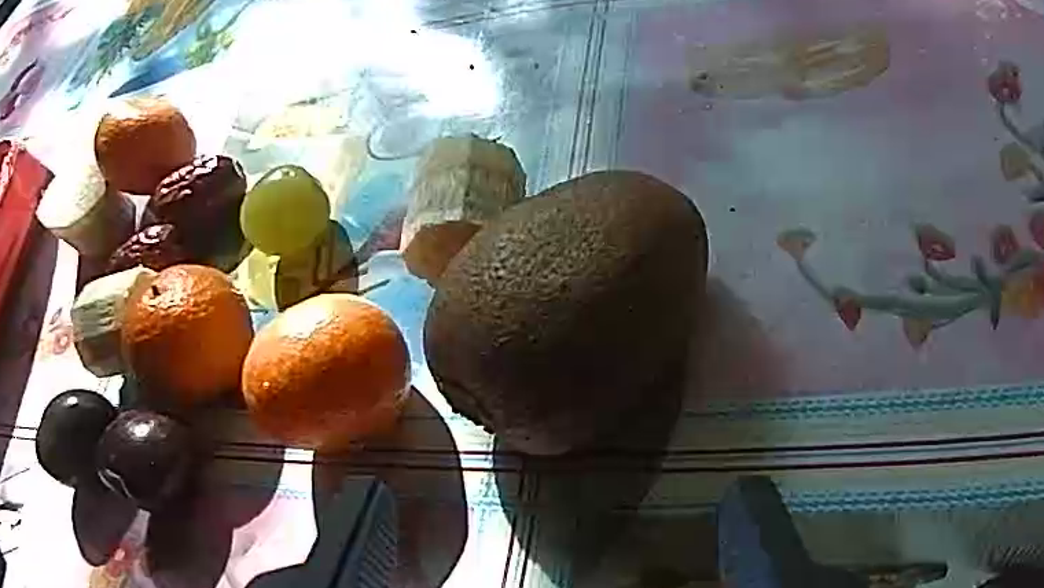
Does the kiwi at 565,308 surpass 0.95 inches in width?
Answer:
Yes
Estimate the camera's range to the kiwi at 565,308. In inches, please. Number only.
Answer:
5.9
